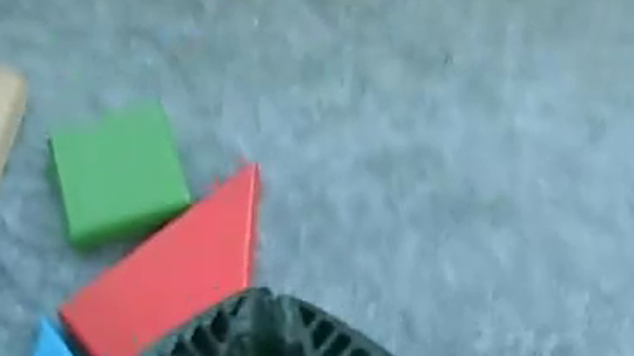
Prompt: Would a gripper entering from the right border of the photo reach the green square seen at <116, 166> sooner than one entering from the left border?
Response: no

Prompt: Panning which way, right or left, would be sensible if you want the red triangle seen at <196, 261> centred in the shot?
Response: left

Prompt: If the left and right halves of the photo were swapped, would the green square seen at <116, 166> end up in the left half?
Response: no

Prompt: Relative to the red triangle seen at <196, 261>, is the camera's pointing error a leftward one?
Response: no

